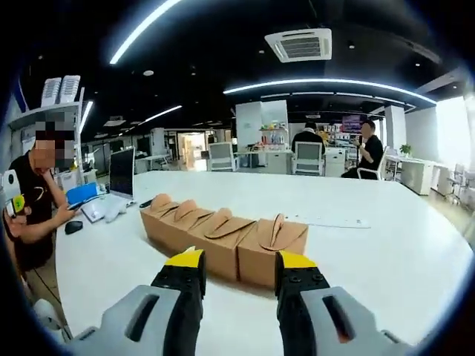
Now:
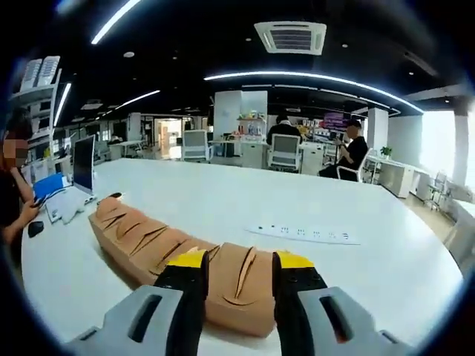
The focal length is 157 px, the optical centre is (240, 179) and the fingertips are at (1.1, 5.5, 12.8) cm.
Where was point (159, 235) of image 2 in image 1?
[210, 218]
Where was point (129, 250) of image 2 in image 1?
[186, 228]
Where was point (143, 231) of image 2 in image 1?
[197, 215]
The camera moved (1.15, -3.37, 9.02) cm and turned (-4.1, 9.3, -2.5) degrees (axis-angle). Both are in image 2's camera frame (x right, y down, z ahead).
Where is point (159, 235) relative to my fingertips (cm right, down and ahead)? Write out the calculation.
In image 1: (210, 218)
Lens distortion: too large to triangulate
Depth by eye: about 20.1 cm
Right of the camera: about -12.0 cm
Down from the camera: about 8.4 cm
Offset = (right, down, depth) - fingertips = (-12.0, 8.4, 20.1) - (1.1, 5.5, 12.8) = (-13.1, 2.9, 7.3) cm
Between the fingers? no
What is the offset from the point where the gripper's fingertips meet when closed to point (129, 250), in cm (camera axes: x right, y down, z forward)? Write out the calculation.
In image 1: (186, 228)
Lens distortion: too large to triangulate
Depth by eye: about 16.2 cm
Right of the camera: about -15.6 cm
Down from the camera: about 10.0 cm
Offset = (right, down, depth) - fingertips = (-15.6, 10.0, 16.2) - (1.1, 5.5, 12.8) = (-16.7, 4.5, 3.4) cm
Between the fingers? no
